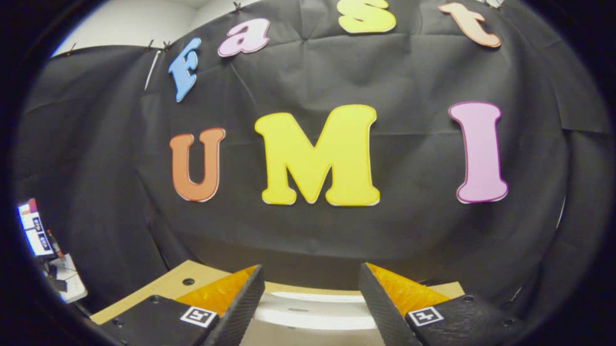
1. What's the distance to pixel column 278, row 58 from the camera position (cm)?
56.8
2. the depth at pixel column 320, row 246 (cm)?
58.0
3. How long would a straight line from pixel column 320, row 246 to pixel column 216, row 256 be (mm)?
466
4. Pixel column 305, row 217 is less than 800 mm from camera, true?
yes
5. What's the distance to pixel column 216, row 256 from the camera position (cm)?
71.2
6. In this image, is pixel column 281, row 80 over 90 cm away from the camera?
no
